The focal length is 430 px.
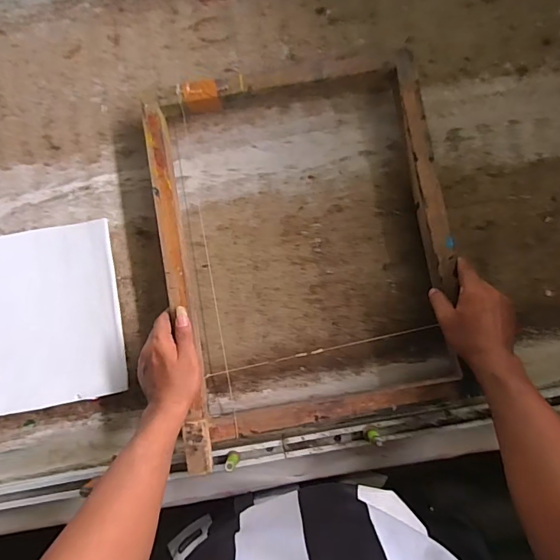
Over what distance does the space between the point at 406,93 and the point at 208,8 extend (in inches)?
13.79

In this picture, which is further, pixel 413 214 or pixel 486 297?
pixel 413 214

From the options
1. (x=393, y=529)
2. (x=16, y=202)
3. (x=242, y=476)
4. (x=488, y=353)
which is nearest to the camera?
(x=393, y=529)

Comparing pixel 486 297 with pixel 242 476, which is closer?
pixel 486 297

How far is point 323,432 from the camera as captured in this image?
0.586m

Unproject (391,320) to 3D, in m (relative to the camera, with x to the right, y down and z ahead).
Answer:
(0.163, 0.060, 0.631)

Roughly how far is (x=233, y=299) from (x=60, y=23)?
0.515 m

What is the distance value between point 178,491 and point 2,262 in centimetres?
41.9

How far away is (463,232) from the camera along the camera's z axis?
0.653 meters

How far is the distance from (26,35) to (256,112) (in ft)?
1.276

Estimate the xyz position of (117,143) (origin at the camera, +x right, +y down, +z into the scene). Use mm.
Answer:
(-253, -212, 667)

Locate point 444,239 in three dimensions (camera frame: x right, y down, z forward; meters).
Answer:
(0.226, -0.056, 0.592)

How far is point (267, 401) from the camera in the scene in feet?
2.049

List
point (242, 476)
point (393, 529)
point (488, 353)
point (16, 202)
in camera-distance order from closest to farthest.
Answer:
point (393, 529)
point (488, 353)
point (242, 476)
point (16, 202)

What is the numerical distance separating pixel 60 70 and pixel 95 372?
0.475 metres

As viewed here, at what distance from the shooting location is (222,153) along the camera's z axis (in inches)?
26.35

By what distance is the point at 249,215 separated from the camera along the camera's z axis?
2.153ft

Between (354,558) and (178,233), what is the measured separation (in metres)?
0.435

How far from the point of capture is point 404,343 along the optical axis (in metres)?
0.625

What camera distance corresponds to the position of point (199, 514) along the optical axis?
2.079 ft

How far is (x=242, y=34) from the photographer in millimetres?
689

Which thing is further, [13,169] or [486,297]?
[13,169]

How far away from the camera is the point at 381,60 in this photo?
61.1 centimetres
